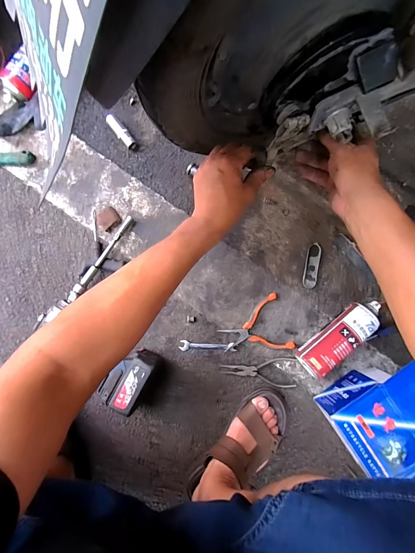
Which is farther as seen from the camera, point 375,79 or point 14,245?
point 14,245

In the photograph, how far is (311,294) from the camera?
0.597 m

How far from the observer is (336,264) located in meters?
0.597

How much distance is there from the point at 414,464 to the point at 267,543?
16.51 inches

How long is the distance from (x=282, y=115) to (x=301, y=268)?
1.120 ft

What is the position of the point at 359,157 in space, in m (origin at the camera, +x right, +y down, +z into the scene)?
(0.181, -0.141, 0.336)

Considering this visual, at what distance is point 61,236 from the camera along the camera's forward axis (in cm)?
62.5

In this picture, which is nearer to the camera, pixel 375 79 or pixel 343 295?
pixel 375 79

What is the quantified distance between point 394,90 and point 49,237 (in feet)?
2.136

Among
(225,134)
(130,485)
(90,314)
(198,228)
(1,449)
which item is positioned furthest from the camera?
(130,485)

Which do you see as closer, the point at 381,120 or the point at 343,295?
the point at 381,120

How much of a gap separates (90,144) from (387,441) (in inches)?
32.28

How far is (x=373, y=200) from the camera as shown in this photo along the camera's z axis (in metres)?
0.313

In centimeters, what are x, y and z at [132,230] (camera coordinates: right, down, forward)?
(-16.4, -10.0, 61.6)

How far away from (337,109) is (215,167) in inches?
5.84

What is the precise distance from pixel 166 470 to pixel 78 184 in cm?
63.5

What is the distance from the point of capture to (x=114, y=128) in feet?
2.003

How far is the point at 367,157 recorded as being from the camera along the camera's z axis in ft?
1.108

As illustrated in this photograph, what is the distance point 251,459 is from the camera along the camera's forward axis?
20.47 inches

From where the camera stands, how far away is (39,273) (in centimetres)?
61.9

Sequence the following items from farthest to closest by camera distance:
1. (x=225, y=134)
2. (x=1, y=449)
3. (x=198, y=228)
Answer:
(x=225, y=134)
(x=198, y=228)
(x=1, y=449)

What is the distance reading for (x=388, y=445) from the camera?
0.477 meters

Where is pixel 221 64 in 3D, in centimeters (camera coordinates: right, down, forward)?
(1.6, -23.6, 31.5)
